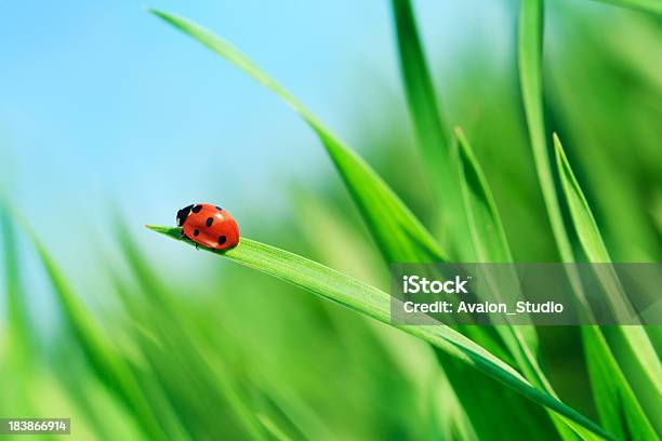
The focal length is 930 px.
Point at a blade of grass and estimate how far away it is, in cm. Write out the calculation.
Location: (353, 172)
Opposite edges: (164, 13), (495, 344)
Apparent span = √((495 - 164)² + (344 - 13)²) = 468 px
Physical span ≈ 4.6 cm
Depth = focal length × physical span / apparent span = 930 × 4.6 / 468 = 9.1 cm
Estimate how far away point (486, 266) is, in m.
0.09
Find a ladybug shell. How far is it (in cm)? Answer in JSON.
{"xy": [211, 227], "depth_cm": 11.0}
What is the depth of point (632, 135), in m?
0.13
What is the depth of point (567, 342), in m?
0.12
